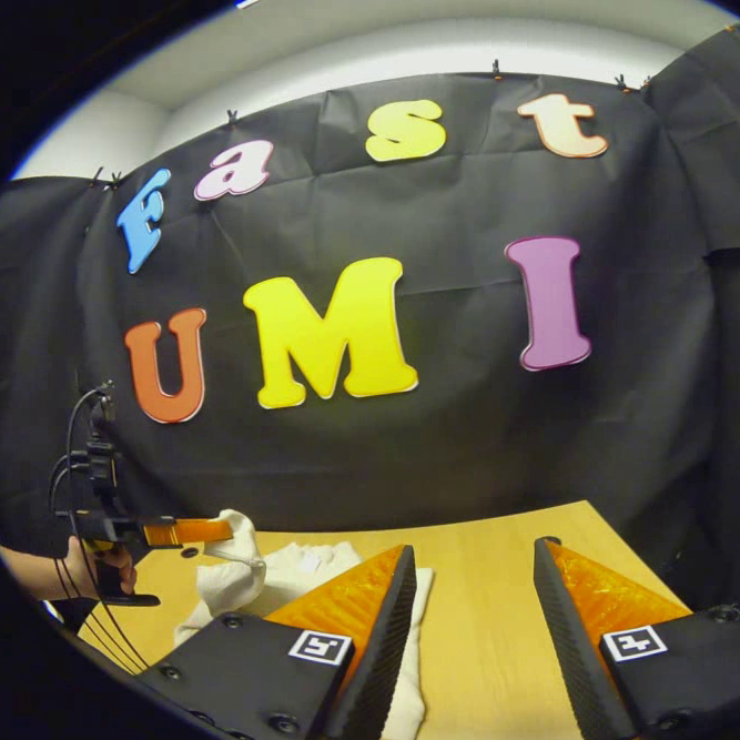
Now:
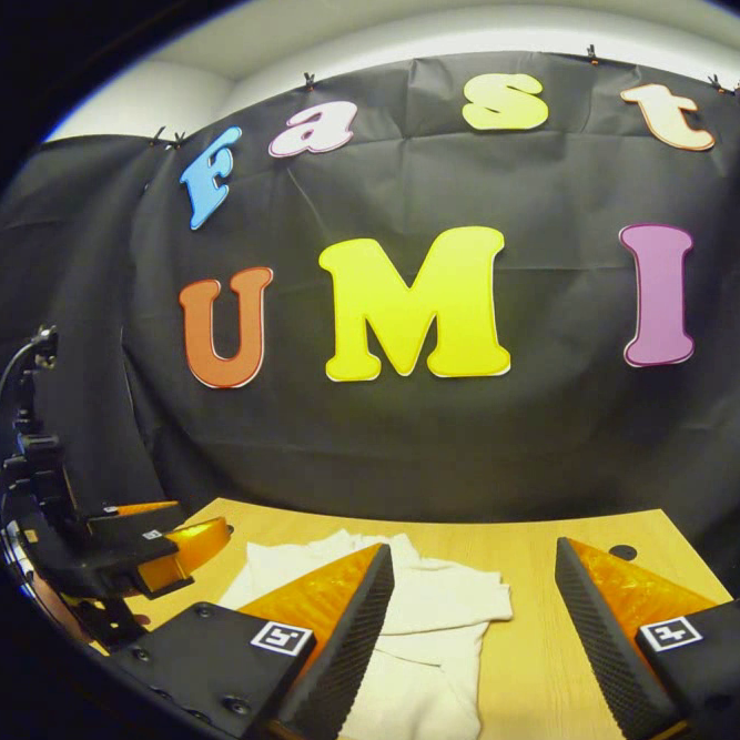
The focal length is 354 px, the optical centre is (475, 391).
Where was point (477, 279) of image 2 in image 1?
[380, 306]
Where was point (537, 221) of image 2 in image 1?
[433, 245]
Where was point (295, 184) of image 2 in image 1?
[218, 227]
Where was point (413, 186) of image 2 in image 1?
[322, 222]
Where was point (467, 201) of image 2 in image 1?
[370, 232]
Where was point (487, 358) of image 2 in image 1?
[396, 377]
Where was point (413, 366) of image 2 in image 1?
[333, 390]
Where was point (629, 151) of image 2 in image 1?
[521, 167]
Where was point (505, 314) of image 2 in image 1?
[408, 335]
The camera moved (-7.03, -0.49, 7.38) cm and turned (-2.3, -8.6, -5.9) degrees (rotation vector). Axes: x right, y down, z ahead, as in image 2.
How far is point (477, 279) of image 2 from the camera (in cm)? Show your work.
Same point in image 1: (380, 306)
Lens distortion: too large to triangulate
Depth by eye ≈ 62.1 cm
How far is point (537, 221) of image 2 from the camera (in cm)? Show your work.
Same point in image 1: (433, 245)
Lens distortion: too large to triangulate
Depth by eye ≈ 60.3 cm
